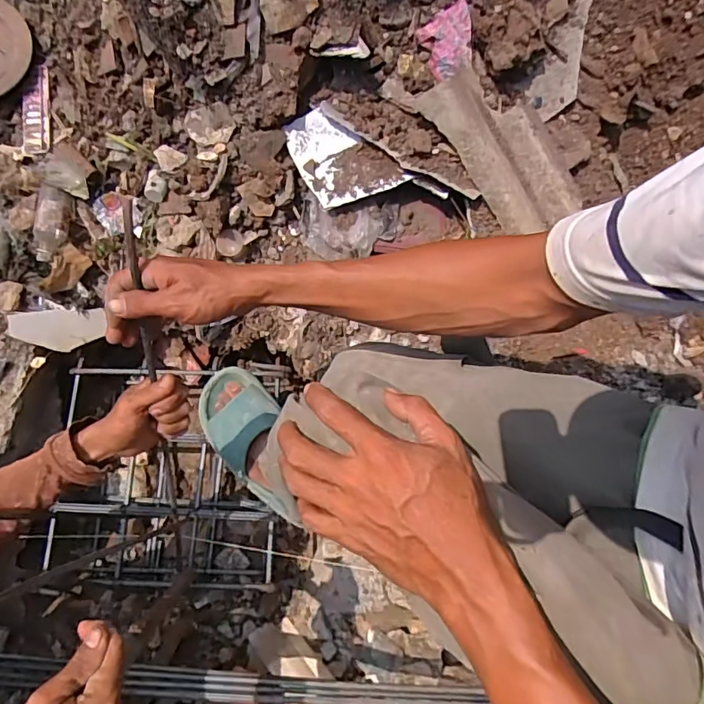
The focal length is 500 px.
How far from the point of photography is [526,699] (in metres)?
0.298

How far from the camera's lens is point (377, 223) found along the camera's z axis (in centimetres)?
75.6

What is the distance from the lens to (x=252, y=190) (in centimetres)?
74.7

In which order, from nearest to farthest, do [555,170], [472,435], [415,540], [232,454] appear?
[415,540] → [472,435] → [555,170] → [232,454]

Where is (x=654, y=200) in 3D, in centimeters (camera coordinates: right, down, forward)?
(18.3, -9.5, 32.1)

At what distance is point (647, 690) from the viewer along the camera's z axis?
1.179 ft

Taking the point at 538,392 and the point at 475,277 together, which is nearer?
the point at 475,277

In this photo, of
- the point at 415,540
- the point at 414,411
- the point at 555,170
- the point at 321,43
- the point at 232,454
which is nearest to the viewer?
the point at 415,540

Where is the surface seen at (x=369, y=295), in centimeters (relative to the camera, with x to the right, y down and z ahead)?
(1.4, -5.2, 44.5)

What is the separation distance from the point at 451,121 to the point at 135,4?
1.593 ft

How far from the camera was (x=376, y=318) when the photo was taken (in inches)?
18.02

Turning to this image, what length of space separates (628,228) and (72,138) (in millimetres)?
823

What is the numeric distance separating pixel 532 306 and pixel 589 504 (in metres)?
0.182

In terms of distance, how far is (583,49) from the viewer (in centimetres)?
72.0

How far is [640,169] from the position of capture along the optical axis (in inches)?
32.84

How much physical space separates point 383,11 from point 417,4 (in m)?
0.048

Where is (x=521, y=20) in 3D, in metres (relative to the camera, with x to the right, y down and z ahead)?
(0.222, -0.440, 0.648)

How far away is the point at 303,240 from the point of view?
0.786 m

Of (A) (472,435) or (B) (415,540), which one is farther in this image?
(A) (472,435)

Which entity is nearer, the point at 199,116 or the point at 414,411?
the point at 414,411

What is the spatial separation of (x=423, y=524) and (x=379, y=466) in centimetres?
4.3

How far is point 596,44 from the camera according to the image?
0.722 metres

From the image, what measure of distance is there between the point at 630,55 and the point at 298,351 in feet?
2.162
